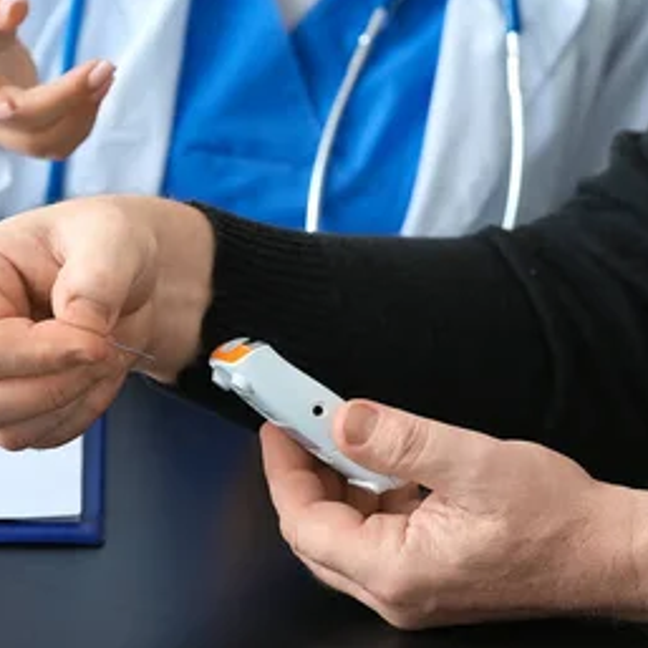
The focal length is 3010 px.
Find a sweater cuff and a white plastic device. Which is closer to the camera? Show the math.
Sweater cuff: pixel (258, 291), depth ≈ 127.9 cm
White plastic device: pixel (291, 404), depth ≈ 113.4 cm
Depths: 113.4 < 127.9
Closer: white plastic device
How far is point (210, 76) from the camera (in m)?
1.685
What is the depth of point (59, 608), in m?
1.125
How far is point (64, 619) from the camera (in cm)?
111.5
